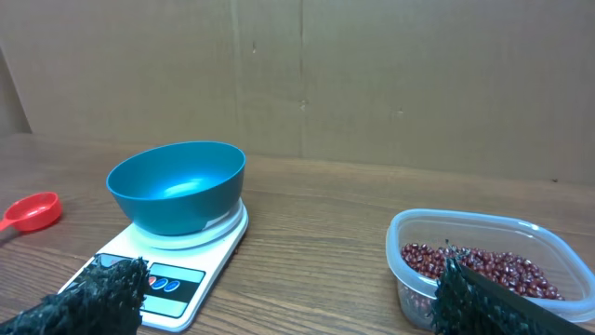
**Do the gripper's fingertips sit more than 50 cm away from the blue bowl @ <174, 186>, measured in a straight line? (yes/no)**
No

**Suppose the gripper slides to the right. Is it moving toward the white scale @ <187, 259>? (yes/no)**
No

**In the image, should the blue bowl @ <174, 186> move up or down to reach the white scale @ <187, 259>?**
Down

